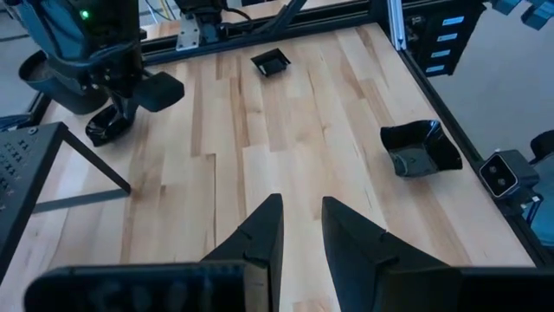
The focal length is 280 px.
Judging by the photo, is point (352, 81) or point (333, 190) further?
point (352, 81)

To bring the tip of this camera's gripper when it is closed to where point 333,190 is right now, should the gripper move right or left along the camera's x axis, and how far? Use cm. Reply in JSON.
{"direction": "right", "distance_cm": 6.5}

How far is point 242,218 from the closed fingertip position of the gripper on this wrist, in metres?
0.285

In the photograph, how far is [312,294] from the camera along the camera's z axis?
1.042ft

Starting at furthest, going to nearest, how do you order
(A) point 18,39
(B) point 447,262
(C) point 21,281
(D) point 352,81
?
1. (A) point 18,39
2. (D) point 352,81
3. (C) point 21,281
4. (B) point 447,262

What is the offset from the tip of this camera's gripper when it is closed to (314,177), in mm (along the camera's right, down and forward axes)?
(41, 8, 295)

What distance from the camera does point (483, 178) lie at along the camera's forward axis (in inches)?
14.11

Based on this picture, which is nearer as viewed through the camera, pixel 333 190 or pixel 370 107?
pixel 333 190

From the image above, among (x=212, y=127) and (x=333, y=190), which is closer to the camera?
(x=333, y=190)

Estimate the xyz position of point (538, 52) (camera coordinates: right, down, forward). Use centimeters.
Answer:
(145.5, -59.5, 155.8)

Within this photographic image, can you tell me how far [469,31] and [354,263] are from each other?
0.768 m

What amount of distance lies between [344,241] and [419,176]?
0.338 metres

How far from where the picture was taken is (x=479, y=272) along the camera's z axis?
3.6 centimetres

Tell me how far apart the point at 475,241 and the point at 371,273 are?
1.139 feet

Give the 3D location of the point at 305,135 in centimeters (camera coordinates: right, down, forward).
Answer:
(4.2, -3.7, 44.9)

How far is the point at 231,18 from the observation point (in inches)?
25.91

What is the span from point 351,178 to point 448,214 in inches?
5.04

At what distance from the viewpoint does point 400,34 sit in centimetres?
53.6

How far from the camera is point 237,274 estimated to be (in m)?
0.035

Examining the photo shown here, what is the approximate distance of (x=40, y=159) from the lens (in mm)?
280

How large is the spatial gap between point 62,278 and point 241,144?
0.424 metres

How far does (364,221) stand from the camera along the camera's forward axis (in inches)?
3.24

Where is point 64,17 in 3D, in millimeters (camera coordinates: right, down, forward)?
(-202, -132, 260)

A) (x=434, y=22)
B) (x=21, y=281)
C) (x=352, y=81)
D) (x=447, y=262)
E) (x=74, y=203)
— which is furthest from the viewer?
(x=434, y=22)

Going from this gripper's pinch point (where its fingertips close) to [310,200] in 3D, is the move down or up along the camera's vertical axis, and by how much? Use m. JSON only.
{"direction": "down", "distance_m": 0.038}

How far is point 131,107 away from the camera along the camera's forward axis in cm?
43.5

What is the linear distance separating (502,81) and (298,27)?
4.736ft
